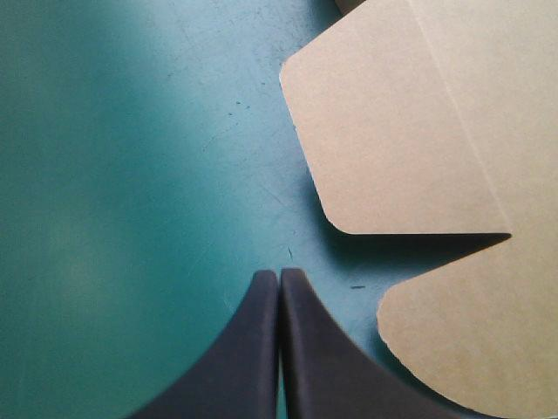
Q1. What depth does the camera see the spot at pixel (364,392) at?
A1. 64 mm

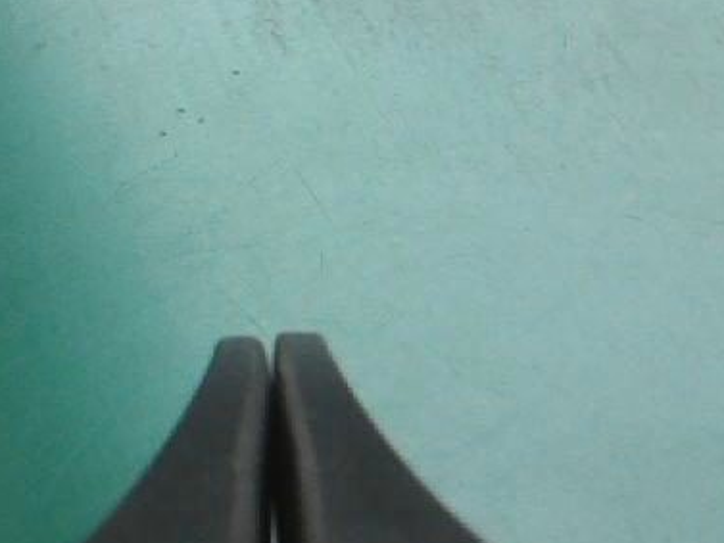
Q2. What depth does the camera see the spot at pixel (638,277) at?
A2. 334 mm

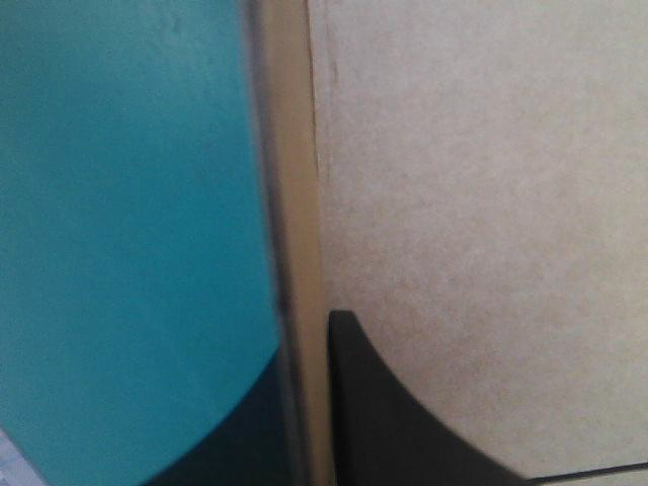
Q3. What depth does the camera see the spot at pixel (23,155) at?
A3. 280 mm

